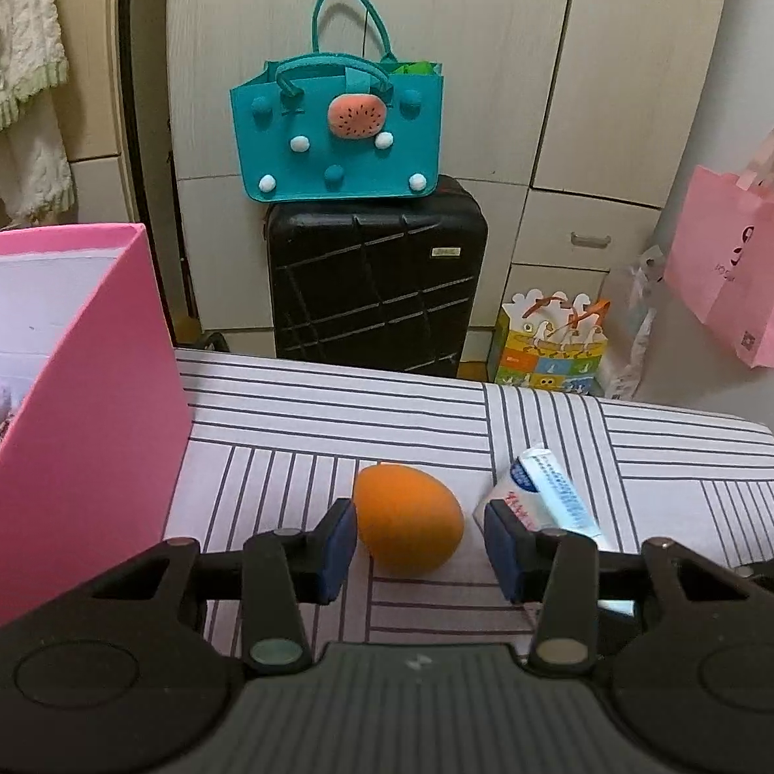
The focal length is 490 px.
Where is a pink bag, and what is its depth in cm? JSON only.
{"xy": [737, 268], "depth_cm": 65.6}
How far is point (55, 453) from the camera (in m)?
0.102
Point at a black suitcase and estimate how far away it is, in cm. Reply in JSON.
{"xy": [378, 281], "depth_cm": 76.1}
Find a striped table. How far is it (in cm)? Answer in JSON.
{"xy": [345, 412], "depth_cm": 24.6}
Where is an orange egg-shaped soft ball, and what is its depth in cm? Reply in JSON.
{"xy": [411, 526], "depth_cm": 17.4}
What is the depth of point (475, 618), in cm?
17.9
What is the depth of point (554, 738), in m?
0.043
